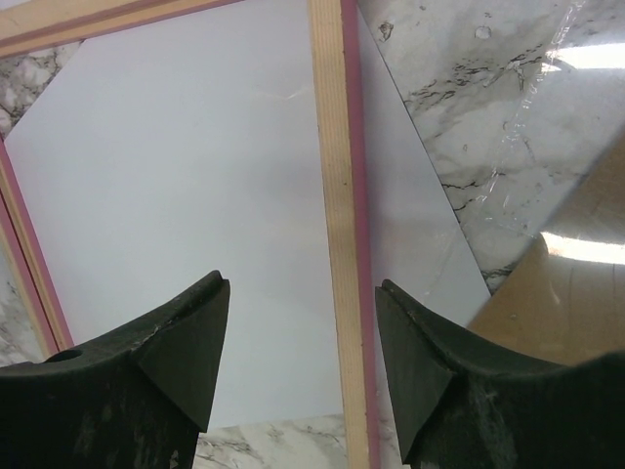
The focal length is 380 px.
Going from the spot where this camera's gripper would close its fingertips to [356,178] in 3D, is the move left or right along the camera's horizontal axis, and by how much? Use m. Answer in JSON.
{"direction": "right", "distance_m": 0.027}

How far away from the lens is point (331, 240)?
0.20 meters

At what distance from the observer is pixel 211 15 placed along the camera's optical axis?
0.20 metres

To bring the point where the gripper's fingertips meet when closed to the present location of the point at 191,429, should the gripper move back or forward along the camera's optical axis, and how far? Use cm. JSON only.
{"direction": "back", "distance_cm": 3.6}

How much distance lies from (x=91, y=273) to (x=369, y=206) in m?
0.26

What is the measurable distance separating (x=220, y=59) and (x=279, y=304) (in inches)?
5.97

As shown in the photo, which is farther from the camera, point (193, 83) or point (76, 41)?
point (76, 41)

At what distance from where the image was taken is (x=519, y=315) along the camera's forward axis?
0.19 m

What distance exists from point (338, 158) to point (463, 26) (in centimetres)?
7.6

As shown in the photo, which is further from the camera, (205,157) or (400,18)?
(205,157)

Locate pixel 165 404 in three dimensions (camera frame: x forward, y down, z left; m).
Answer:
(0.094, 0.041, 0.037)

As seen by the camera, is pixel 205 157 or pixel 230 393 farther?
pixel 230 393

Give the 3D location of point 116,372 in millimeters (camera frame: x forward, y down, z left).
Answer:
(70, 25, 37)

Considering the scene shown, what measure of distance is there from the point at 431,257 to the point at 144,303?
0.772 feet

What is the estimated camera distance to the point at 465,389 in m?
0.07

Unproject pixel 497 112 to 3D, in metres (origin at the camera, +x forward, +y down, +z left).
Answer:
(0.165, -0.054, -0.079)

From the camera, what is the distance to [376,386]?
0.791 feet

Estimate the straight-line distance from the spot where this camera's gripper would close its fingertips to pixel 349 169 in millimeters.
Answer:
63

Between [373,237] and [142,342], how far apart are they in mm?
145

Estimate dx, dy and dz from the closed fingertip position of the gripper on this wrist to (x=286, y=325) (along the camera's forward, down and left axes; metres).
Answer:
(0.107, 0.040, 0.014)

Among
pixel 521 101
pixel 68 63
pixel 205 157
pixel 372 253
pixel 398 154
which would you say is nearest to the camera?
pixel 521 101

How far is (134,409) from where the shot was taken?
77 mm

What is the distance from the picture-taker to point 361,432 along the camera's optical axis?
230 millimetres

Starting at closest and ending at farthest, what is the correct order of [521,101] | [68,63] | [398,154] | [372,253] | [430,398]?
1. [430,398]
2. [521,101]
3. [398,154]
4. [372,253]
5. [68,63]

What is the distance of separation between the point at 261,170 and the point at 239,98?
42 millimetres

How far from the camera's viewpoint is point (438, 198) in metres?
0.19

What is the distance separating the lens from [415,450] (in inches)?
3.73
